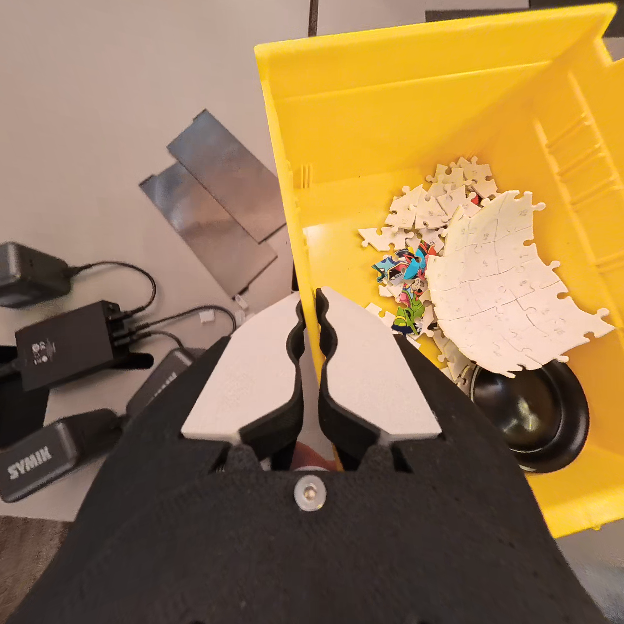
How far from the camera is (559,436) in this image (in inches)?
7.41

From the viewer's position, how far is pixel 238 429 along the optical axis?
64mm

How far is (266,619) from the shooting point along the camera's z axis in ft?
0.119

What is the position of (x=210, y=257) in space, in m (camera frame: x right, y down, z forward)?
(-0.122, -0.065, 0.313)

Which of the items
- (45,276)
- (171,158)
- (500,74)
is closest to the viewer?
(500,74)

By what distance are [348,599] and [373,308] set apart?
0.606 ft

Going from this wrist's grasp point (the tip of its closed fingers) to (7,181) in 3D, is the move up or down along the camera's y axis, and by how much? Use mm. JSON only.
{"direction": "up", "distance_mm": 159}

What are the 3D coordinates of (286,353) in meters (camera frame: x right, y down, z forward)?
(-0.008, 0.014, 0.086)

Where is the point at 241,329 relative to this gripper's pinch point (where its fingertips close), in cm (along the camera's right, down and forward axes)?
(-2.6, 1.7, -4.6)

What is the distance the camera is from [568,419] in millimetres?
191

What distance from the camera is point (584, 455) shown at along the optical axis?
18.8cm

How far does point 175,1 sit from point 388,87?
17.42 inches

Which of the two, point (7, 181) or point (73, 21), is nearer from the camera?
point (7, 181)

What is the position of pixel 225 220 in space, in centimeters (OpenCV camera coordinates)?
(-10.6, -11.2, 32.0)

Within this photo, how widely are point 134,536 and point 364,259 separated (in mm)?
208

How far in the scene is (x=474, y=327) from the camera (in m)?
0.194

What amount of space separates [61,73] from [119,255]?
29.0 cm

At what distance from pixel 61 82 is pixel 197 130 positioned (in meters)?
0.215

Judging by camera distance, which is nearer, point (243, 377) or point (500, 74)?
point (243, 377)

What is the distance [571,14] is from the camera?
0.146m

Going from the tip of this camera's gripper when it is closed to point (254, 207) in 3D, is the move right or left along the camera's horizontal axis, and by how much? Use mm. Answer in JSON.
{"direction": "left", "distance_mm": 70}

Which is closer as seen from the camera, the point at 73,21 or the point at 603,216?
the point at 603,216

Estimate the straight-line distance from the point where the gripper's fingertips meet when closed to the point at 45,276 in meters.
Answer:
0.329

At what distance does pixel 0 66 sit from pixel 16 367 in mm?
433

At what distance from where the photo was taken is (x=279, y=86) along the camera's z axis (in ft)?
0.488

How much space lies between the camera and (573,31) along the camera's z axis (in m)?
0.154

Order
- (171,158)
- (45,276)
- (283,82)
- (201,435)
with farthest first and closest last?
(171,158), (45,276), (283,82), (201,435)
